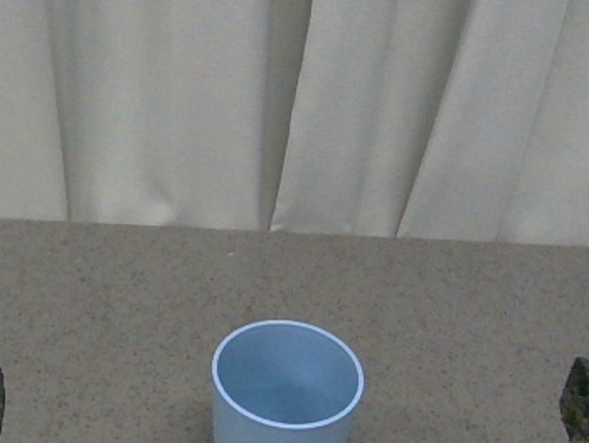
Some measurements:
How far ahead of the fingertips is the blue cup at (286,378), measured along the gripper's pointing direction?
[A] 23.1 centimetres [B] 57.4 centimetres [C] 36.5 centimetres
[A] 23.1 centimetres
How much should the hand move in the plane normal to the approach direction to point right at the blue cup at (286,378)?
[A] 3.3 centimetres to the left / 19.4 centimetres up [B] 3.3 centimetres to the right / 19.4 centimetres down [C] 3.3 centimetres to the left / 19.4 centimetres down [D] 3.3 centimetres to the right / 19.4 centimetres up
[B] 3.3 centimetres to the right / 19.4 centimetres down
